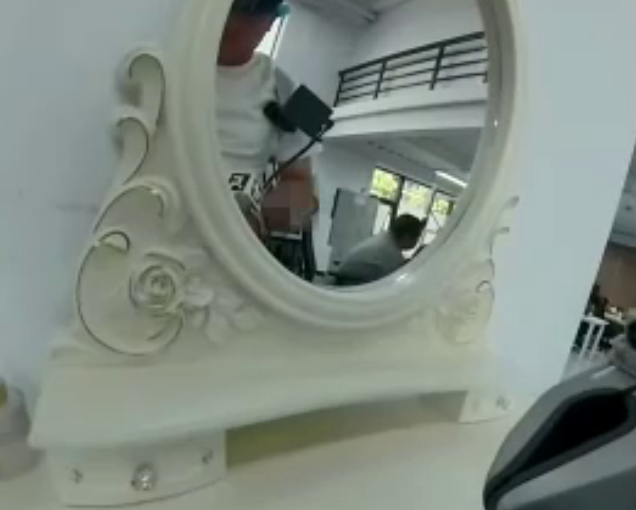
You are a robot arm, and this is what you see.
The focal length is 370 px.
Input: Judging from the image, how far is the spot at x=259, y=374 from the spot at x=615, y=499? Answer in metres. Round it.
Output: roughly 0.42m
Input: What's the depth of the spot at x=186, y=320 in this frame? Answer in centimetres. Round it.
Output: roughly 45cm
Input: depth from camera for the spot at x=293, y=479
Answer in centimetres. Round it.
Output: roughly 41cm
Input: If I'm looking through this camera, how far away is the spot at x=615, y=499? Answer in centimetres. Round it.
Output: roughly 10cm
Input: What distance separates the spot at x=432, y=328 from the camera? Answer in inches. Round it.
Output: roughly 25in
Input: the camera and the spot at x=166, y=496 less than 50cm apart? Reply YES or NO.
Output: YES
